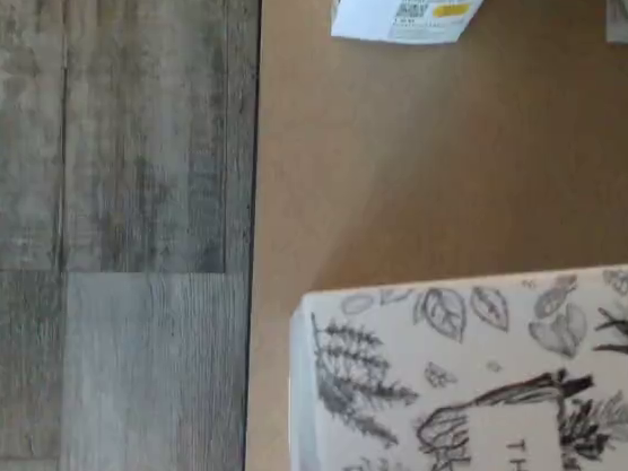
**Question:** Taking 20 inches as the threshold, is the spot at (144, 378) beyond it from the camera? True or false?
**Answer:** False

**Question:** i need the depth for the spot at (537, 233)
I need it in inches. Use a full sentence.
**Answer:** The distance from the camera to the spot at (537, 233) is 12.0 inches.

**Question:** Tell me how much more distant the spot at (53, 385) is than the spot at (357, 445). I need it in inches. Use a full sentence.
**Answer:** Along the optical axis, the spot at (53, 385) is offset behind the spot at (357, 445) by 9.5 inches.

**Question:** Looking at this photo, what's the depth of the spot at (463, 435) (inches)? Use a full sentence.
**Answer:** The scene depth at the spot at (463, 435) is 4.3 inches.

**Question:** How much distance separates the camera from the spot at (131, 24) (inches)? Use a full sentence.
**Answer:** From the lens, the spot at (131, 24) is about 15.1 inches away.

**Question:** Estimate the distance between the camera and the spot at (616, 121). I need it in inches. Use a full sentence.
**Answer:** Measured from the camera, the spot at (616, 121) is 12.4 inches away.

